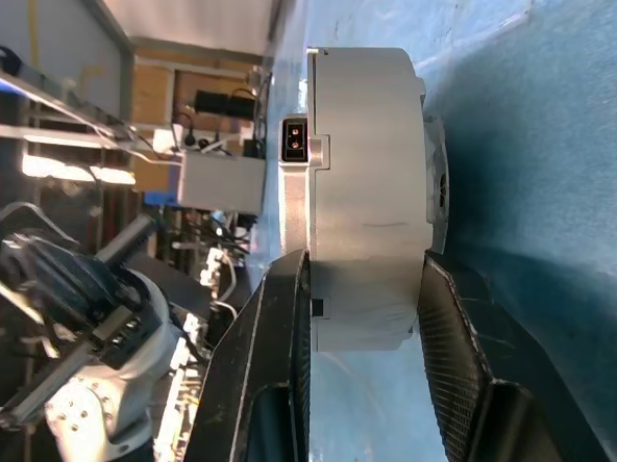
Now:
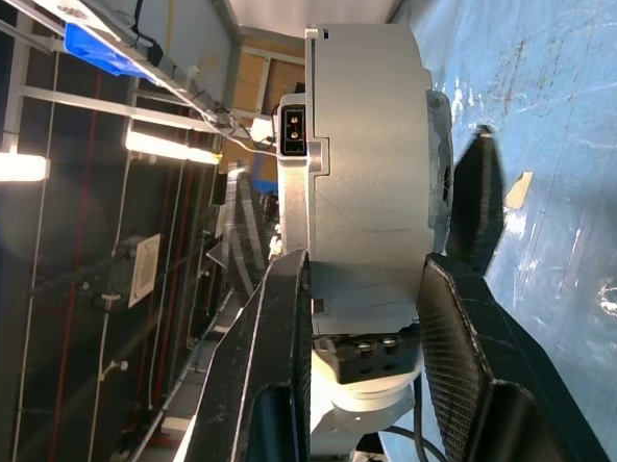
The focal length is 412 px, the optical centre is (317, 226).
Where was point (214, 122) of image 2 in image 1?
[109, 136]
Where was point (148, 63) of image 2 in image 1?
[4, 74]
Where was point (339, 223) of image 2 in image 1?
moved
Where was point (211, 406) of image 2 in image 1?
on the gripper
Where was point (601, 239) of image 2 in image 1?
hidden
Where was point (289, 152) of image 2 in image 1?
on the gripper
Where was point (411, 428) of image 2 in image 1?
hidden
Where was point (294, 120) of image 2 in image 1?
on the gripper
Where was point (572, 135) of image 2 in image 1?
hidden
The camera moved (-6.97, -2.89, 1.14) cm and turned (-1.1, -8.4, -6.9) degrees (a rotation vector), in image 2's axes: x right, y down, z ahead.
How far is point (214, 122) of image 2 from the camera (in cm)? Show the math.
Match in image 1: (109, 136)
Lens distortion: small
Corrected for the turn = (109, 136) rotated by (1.1, 8.4, 6.9) degrees = (191, 114)
Parallax in x = 191 - 214 = -23 px
Pixels from centre = 191 - 317 = -126 px
Depth = (focal length * move right - pixels from centre * move ahead) / parallax = (412 * (-6.97) - (-126) * 1.14) / (-23) = (-2871.64 - (-143.64)) / (-23) = -2728 / (-23) = 118.6 cm
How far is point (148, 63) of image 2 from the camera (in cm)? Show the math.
Match in image 1: (4, 74)
Lens distortion: too large to triangulate
Estimated depth ~ 60.9 cm
